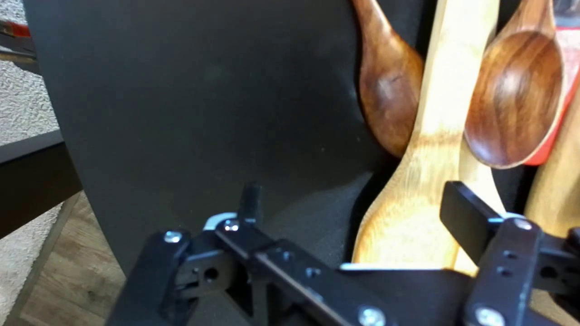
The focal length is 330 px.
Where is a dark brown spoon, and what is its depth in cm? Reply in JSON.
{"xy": [391, 90], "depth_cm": 16.6}
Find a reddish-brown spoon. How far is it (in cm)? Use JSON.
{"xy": [517, 100], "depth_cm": 15.4}
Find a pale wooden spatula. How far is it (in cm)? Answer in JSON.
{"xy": [421, 203], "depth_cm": 17.6}
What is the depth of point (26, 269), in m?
1.096
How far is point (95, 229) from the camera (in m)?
1.048
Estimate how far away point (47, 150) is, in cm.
39.1
